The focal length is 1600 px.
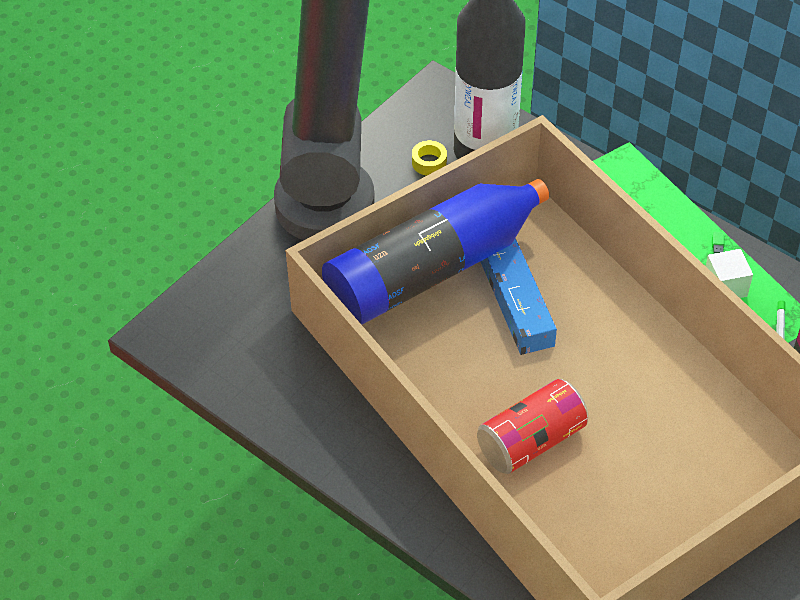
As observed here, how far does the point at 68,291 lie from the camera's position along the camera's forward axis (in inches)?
118.94

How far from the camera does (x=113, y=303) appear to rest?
3.002m

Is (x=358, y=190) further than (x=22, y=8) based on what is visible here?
No

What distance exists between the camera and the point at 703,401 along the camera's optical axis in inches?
76.77

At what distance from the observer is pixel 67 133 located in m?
3.282

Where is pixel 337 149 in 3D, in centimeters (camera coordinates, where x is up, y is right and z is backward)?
(18.9, -7.9, -200.5)

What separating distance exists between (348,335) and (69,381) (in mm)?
1128

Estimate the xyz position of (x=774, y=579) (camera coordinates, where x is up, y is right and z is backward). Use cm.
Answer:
(-31.5, 42.3, -180.1)

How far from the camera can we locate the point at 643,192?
216.9 cm

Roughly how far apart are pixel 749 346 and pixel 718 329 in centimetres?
5.4

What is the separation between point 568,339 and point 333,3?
20.41 inches

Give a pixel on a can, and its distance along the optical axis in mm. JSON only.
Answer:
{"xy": [532, 426], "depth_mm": 1854}

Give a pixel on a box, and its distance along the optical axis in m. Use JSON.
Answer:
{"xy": [520, 300], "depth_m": 2.003}

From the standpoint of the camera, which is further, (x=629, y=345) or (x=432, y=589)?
(x=432, y=589)

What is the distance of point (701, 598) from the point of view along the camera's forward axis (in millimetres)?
1787

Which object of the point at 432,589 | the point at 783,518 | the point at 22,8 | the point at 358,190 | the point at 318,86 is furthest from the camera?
the point at 22,8

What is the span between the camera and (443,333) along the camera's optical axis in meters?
2.018

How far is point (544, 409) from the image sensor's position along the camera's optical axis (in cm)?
186.5

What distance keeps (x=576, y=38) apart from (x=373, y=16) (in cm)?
103.1
